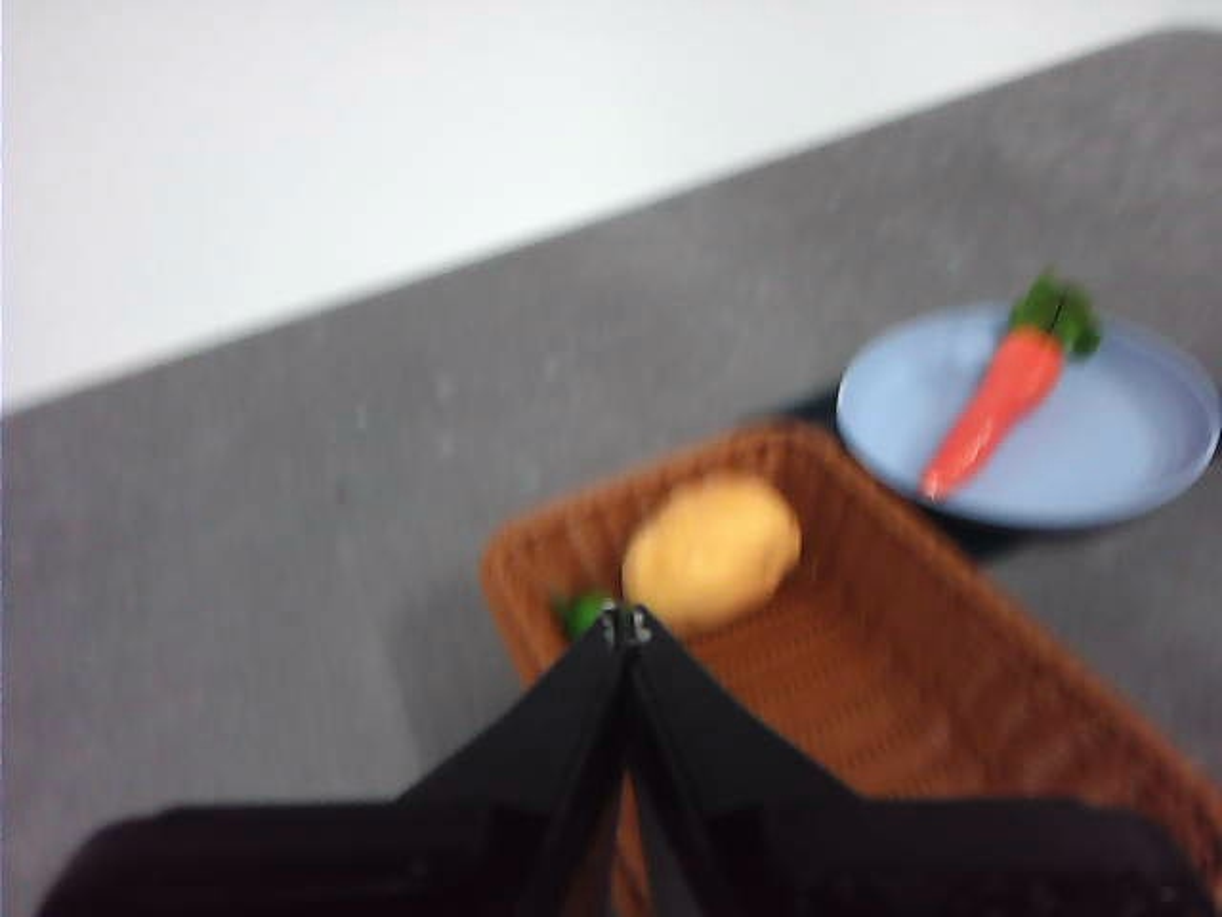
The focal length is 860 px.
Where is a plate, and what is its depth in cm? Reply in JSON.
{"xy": [1121, 438], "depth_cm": 50.4}
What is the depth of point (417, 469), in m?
0.582
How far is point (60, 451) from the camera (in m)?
0.661
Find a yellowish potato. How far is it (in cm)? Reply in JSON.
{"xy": [711, 558], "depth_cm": 39.6}
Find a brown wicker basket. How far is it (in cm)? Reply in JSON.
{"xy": [888, 658], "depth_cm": 40.6}
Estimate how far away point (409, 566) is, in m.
0.516
